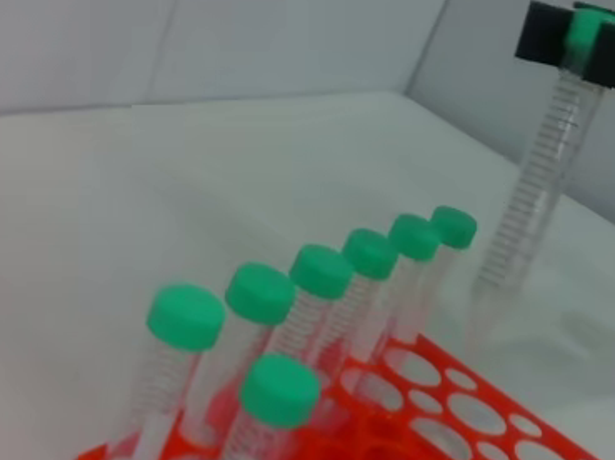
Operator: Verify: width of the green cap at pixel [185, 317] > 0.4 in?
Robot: Yep
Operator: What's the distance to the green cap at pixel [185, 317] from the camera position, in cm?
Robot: Around 29.1 cm
